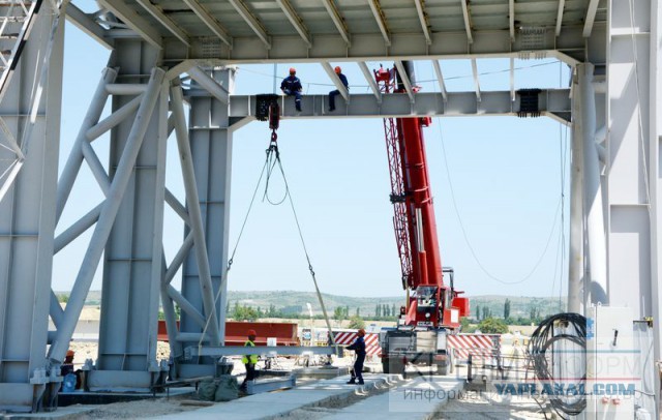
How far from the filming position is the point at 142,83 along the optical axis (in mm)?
21984

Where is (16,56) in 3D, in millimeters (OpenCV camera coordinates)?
(-5070, -2473, 15344)

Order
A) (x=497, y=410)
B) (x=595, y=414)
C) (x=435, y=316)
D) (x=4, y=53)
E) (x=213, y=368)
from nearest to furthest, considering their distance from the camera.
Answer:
(x=595, y=414) < (x=4, y=53) < (x=497, y=410) < (x=213, y=368) < (x=435, y=316)

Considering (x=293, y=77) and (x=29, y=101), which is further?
(x=293, y=77)

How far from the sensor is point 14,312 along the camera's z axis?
1673 cm

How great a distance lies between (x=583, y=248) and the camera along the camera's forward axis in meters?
19.7

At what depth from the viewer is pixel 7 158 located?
1666cm

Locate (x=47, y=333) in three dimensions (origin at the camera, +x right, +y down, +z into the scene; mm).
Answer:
(-5074, 2209, 17031)

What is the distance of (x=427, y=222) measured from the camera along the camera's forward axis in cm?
3153

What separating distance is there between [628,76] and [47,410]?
11204 millimetres

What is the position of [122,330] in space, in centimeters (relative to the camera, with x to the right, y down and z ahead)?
(-462, 267, 2114)

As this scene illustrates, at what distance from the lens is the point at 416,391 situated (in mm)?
21969

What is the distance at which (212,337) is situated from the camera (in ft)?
80.3

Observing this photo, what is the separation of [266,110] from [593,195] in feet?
34.1

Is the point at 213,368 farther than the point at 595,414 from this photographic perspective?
Yes

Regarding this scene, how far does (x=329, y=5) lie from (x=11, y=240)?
8.00 meters

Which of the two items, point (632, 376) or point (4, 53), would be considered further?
point (4, 53)

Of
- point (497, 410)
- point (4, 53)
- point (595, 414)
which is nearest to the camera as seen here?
point (595, 414)

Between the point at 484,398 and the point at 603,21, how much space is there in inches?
367

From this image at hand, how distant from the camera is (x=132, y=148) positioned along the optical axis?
20.3 meters

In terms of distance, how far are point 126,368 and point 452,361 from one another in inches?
520

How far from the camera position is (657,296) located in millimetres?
13516

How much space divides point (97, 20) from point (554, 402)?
517 inches
